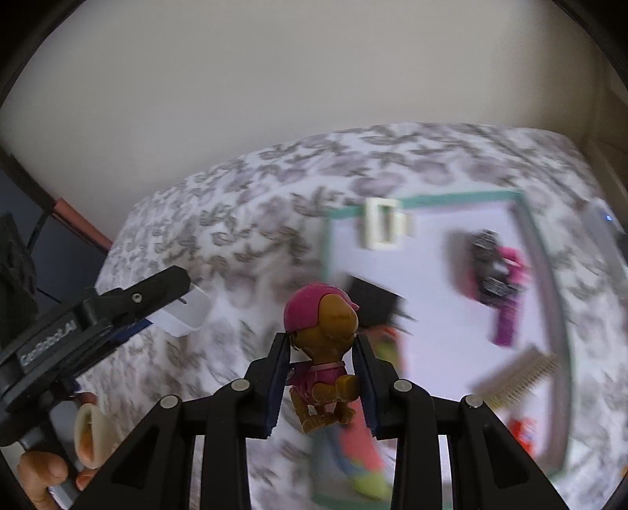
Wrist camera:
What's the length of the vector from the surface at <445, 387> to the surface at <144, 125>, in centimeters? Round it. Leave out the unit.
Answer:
79
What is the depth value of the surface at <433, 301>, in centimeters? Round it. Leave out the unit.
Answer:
21
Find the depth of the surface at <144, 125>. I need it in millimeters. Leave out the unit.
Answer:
418
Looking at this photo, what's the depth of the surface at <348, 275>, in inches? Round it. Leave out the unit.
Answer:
10
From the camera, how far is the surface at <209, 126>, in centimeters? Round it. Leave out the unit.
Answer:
42
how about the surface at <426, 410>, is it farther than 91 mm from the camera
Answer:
no
